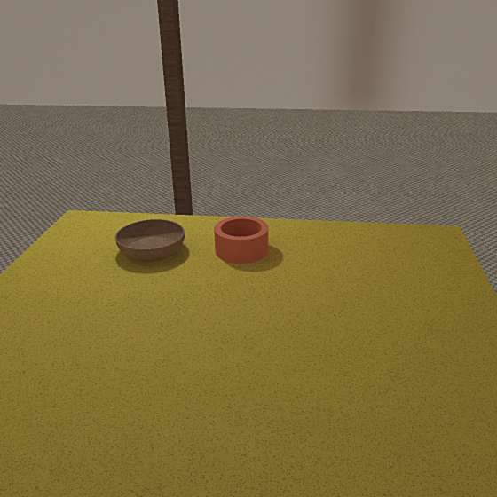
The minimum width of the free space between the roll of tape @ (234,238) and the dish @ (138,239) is 5.6 cm.
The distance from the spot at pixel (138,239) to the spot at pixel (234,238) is 21.1 cm.
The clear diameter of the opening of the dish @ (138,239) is 12.2 cm.
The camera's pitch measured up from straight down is 62 degrees.
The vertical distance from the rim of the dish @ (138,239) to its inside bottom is 3.0 cm.
